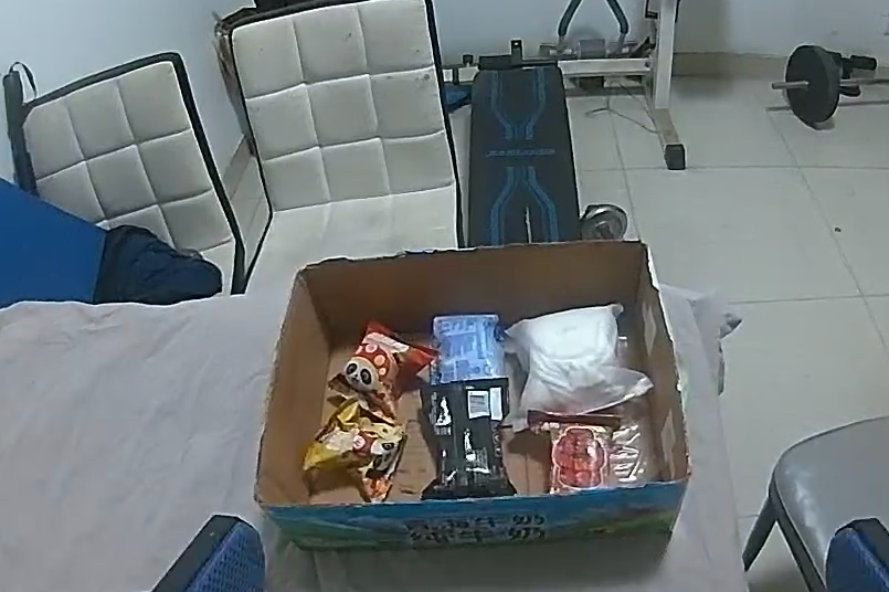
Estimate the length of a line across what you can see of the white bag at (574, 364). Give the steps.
Physical size ≈ 10.2 cm
Opposite edges: (565, 310), (583, 413)
Apparent size = sqrt((583 - 565)^2 + (413 - 310)^2) = 105 px
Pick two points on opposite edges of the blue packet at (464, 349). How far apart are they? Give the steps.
Physical size ≈ 6.6 cm
Opposite edges: (436, 349), (504, 349)
Apparent size = 504 - 436 = 68 px
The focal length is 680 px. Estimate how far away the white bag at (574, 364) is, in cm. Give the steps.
Depth = focal length * physical size / apparent size = 680 * 10.2 / 105 = 66.1 cm
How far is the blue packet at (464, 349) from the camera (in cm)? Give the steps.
Depth = focal length * physical size / apparent size = 680 * 6.6 / 68 = 66.0 cm
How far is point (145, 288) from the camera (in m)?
1.147
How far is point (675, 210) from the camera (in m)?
1.975
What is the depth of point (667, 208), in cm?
198.4
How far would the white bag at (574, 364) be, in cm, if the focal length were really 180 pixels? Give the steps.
Depth = focal length * physical size / apparent size = 180 * 10.2 / 105 = 17.5 cm
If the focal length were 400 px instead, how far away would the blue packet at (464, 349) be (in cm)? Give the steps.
Depth = focal length * physical size / apparent size = 400 * 6.6 / 68 = 38.8 cm
